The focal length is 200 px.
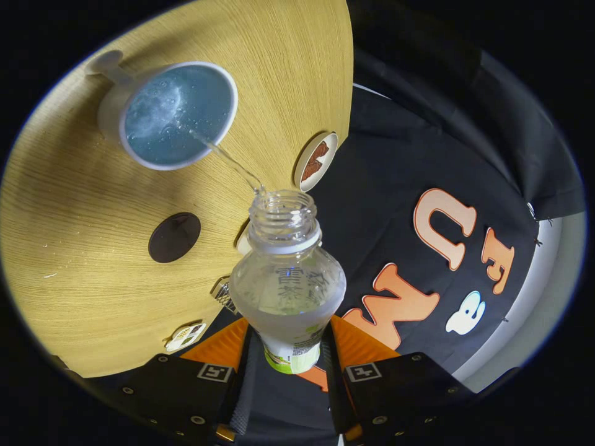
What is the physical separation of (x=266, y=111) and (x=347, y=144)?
63.0 centimetres

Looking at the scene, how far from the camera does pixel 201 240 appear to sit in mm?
368

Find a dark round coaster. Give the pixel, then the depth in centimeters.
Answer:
(174,236), 28.6 centimeters

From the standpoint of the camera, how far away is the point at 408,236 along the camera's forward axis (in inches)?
26.72

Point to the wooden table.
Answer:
[75, 248]

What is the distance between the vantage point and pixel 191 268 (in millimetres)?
394

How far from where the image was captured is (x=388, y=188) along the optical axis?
29.13 inches

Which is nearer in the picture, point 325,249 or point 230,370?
point 230,370

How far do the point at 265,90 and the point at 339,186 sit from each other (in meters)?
0.564

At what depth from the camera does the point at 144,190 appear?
0.186 meters

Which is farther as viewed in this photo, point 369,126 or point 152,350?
point 369,126

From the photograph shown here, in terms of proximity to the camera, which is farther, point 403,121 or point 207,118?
point 403,121

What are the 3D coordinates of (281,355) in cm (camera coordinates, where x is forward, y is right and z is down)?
(11.3, -1.0, 10.5)

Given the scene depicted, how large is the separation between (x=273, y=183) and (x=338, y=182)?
357mm

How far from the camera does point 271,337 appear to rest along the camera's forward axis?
9.5 centimetres

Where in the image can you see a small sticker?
(185, 336)

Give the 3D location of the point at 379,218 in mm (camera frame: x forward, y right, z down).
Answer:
(708, 302, -19)

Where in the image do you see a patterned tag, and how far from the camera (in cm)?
(224,295), 51.8 cm

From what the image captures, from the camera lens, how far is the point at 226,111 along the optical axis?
4.30 inches

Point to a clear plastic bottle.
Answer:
(287, 279)

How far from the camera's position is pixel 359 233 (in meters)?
0.699

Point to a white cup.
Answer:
(172,114)

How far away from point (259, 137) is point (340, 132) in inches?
16.31
